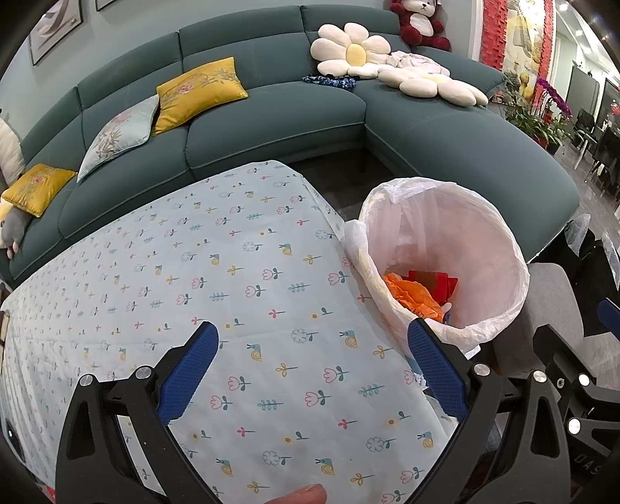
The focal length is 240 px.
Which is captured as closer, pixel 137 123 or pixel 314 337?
pixel 314 337

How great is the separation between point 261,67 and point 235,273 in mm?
1198

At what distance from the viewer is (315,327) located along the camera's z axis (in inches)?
9.37

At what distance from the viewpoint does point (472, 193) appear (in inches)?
12.01

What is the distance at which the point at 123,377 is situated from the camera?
0.657 ft

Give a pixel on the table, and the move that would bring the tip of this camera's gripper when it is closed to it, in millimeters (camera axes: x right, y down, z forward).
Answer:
[233, 291], offset (-92, 12, 140)

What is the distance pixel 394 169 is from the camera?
80.9cm

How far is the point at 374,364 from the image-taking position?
0.209 metres

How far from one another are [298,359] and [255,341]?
0.049 meters

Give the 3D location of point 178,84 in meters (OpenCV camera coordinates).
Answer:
(-0.608, -0.771, 0.771)

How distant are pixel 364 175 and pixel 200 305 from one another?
3.318 feet

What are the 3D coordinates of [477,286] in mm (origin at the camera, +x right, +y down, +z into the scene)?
(281, 59, 330)

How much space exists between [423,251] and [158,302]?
1.458 ft

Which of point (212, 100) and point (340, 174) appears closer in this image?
point (212, 100)

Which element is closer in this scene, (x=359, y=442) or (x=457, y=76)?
(x=359, y=442)

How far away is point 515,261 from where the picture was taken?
23.9 centimetres

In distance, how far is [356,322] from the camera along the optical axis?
0.778ft

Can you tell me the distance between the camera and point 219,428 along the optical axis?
0.175m
